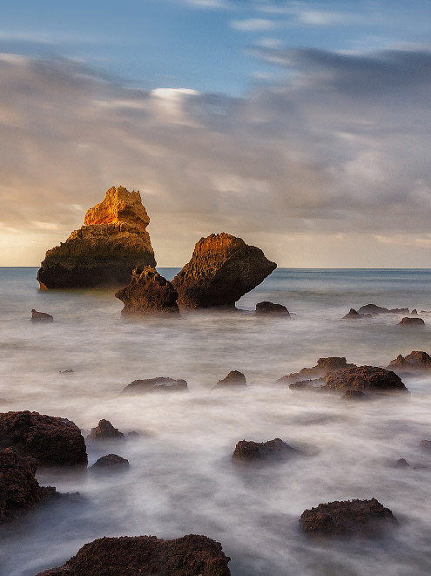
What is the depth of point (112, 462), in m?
4.738
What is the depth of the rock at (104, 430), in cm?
558.6
